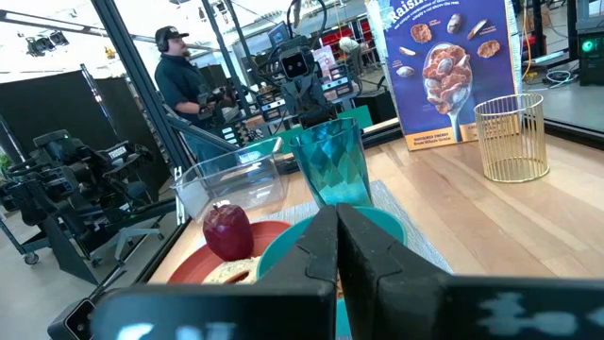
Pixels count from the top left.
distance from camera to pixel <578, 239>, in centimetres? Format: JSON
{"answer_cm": 30.4}

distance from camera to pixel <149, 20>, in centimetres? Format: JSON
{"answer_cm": 401.9}

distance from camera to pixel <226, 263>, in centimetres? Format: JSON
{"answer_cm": 43.5}

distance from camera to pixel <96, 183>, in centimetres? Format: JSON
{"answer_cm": 81.0}

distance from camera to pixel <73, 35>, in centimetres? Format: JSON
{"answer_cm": 381.6}

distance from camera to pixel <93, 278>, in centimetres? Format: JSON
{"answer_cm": 272.1}

